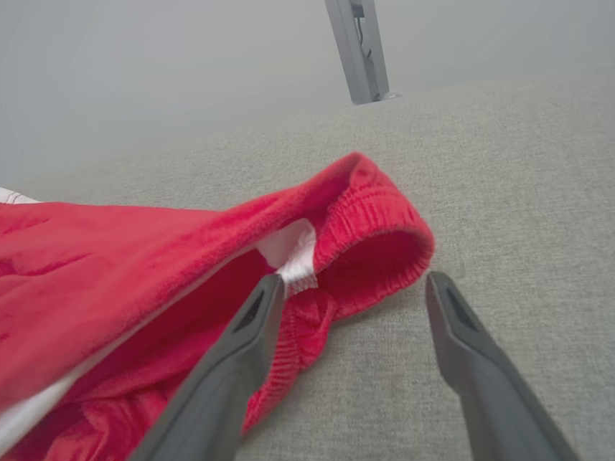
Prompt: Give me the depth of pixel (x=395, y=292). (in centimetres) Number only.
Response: 15.1

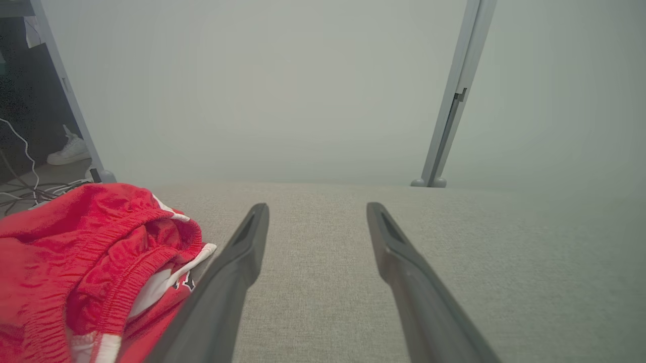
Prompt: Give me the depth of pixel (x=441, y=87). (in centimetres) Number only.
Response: 62.8

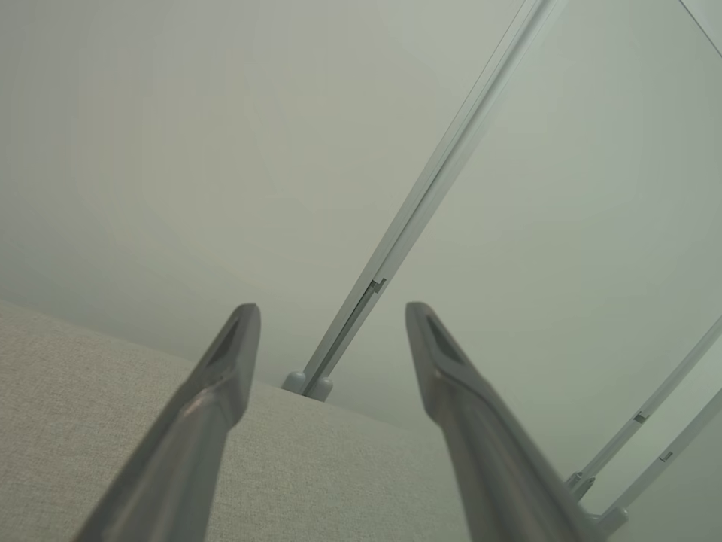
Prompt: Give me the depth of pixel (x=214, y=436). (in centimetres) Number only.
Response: 7.0

